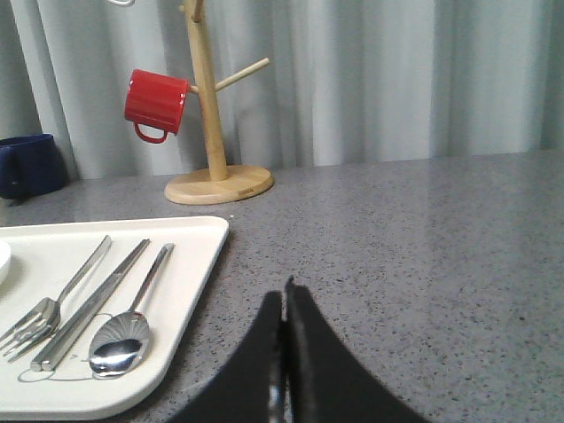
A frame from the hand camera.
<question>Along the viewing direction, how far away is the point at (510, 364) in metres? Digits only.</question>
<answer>0.250</answer>
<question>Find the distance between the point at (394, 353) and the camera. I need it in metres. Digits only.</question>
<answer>0.267</answer>
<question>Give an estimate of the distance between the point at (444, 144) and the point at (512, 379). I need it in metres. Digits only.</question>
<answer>0.481</answer>
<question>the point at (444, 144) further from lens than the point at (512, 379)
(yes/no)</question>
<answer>yes</answer>
